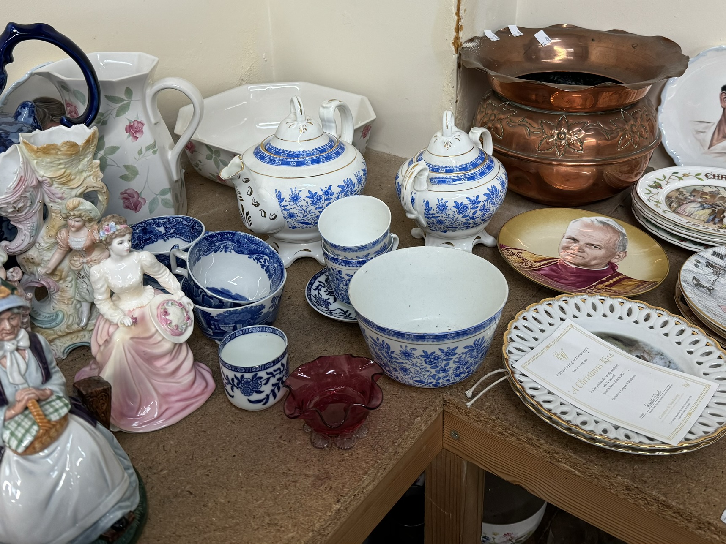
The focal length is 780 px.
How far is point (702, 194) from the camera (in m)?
0.90
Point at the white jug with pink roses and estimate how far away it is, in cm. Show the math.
Location: (132, 131)
Edge pixels: (97, 53), (169, 214)
Size in pixels = √((169 - 97)² + (214 - 53)²) = 176 px
Actual size ≈ 18.2 cm
Distance from the camera = focal length · actual size / size in pixels = 780 · 18.2 / 176 = 80.7 cm
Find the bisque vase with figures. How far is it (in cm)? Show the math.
Location: (56, 235)
Edge pixels: (41, 131), (64, 354)
Size in pixels = √((64 - 41)² + (354 - 131)²) = 224 px
Actual size ≈ 18.8 cm
Distance from the camera = focal length · actual size / size in pixels = 780 · 18.8 / 224 = 65.5 cm
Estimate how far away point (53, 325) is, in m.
0.69
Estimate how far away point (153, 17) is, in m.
0.94
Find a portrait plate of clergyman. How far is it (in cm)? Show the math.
Location: (582, 253)
Edge pixels: (499, 236), (668, 270)
Size in pixels = √((668 - 499)² + (270 - 236)²) = 172 px
Actual size ≈ 18.4 cm
Distance from the camera = focal length · actual size / size in pixels = 780 · 18.4 / 172 = 83.4 cm
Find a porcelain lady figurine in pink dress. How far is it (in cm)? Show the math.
Location: (137, 341)
Edge pixels: (106, 217), (162, 425)
Size in pixels = √((162 - 106)² + (425 - 217)²) = 215 px
Actual size ≈ 17.3 cm
Distance from the camera = focal length · actual size / size in pixels = 780 · 17.3 / 215 = 62.8 cm
